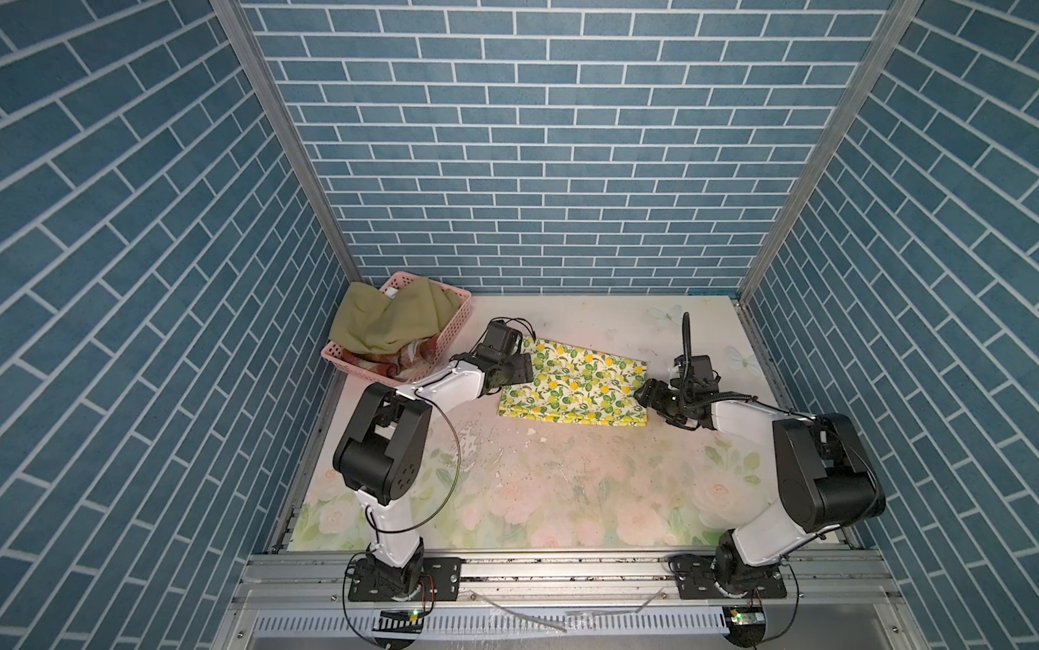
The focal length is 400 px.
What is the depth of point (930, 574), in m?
0.683
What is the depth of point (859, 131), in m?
0.841
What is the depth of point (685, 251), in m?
1.151
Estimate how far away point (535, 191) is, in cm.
101.1
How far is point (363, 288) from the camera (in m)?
1.124
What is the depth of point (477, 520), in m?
0.825
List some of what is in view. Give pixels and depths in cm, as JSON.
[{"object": "pink perforated plastic basket", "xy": [330, 352], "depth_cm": 102.0}, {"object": "red patterned skirt", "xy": [419, 353], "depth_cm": 94.1}, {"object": "aluminium base rail", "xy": [590, 603], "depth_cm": 73.0}, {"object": "olive green skirt", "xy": [365, 319], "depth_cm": 108.8}]
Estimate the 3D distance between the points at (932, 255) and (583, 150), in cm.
68.4
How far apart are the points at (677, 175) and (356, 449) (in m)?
0.912
